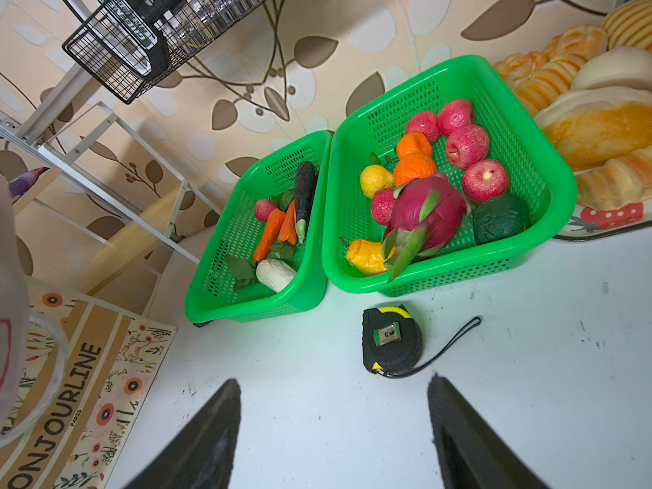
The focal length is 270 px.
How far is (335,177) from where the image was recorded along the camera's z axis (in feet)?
1.448

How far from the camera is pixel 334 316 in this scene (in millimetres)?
412

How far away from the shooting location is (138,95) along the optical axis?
430 millimetres

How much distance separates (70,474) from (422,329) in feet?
1.923

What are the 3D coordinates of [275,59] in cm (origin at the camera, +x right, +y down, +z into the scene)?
(-9.5, -33.2, 51.9)

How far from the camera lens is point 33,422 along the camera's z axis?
15.72 inches

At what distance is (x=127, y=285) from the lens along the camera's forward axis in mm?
767

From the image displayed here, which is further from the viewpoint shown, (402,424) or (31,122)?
(31,122)

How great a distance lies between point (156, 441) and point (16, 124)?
2.502 ft

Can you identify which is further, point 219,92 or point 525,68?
point 219,92

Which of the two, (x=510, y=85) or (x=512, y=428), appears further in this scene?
(x=510, y=85)

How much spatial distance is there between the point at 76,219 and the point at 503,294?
993 millimetres

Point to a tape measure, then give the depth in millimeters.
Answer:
[391,343], 309 millimeters

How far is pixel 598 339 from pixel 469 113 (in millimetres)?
327

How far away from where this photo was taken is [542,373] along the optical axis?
0.249m

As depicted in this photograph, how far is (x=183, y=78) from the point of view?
1.839 feet

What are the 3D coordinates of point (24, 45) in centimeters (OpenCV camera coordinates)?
(-58.8, -36.5, 54.9)

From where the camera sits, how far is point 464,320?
0.310 metres
